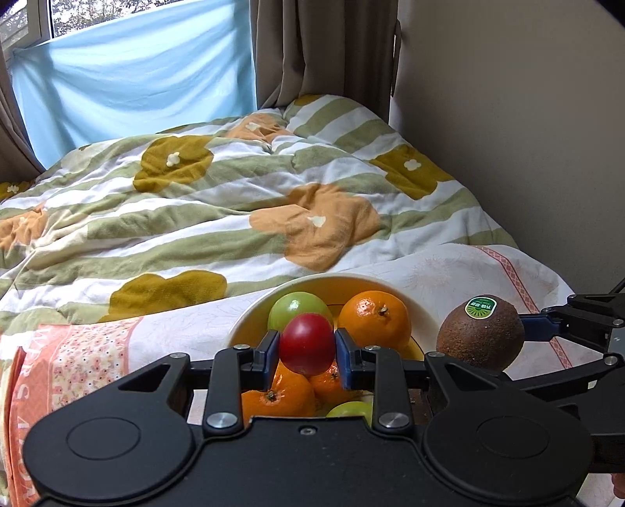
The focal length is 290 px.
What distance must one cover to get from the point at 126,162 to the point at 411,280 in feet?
2.942

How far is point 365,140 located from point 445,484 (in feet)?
3.171

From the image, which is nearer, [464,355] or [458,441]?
[458,441]

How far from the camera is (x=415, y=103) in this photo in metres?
1.021

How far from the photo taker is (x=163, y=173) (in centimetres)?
72.4

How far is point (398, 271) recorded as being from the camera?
324mm

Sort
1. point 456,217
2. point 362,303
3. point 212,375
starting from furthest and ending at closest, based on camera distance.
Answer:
point 456,217 → point 362,303 → point 212,375

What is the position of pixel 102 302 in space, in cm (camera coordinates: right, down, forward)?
(-42.4, 6.6, 49.1)

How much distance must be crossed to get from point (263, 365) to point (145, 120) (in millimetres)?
1385

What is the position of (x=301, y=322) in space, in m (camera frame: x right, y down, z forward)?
(-0.003, 0.025, 0.143)

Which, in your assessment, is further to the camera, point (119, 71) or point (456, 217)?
point (119, 71)

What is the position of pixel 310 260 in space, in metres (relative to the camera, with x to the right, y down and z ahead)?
(0.004, -0.019, 0.557)

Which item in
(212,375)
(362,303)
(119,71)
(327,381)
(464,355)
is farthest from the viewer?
(119,71)

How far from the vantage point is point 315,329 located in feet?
0.455

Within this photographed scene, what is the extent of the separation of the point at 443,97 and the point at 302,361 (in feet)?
3.699

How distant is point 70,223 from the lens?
0.604 metres

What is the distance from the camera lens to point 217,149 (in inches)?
28.33

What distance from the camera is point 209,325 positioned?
0.895ft

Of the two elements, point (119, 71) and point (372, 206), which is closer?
point (372, 206)

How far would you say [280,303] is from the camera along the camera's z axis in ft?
0.741

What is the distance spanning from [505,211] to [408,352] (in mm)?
815

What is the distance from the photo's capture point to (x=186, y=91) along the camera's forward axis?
1036mm

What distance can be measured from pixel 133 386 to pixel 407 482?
0.082m
